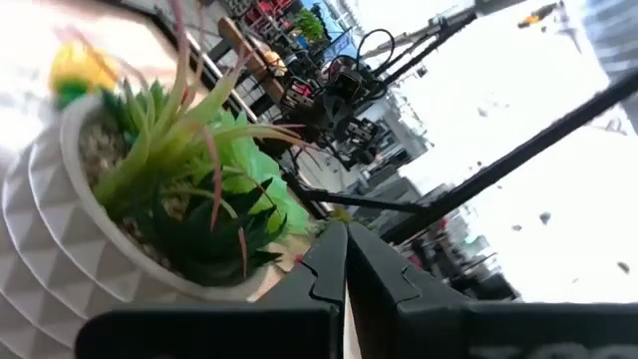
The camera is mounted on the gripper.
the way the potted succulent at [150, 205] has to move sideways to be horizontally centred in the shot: right.
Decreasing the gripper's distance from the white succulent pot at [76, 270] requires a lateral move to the left.
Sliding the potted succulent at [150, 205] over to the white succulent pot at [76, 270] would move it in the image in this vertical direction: down.
